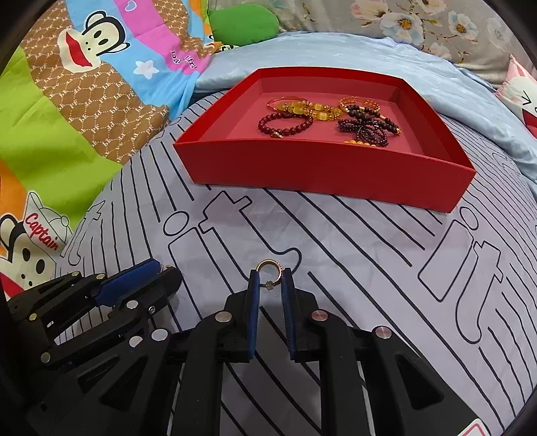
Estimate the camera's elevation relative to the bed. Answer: 12.4cm
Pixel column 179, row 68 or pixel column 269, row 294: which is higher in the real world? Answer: pixel column 179, row 68
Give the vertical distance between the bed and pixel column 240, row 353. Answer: 4.7cm
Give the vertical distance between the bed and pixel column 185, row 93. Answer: 1.9cm
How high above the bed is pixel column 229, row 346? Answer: 4.8cm
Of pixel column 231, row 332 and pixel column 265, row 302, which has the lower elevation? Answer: pixel column 265, row 302
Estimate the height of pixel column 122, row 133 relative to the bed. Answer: 2.2cm
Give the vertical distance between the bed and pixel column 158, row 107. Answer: 2.2cm
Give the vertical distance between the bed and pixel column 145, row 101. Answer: 4.1cm
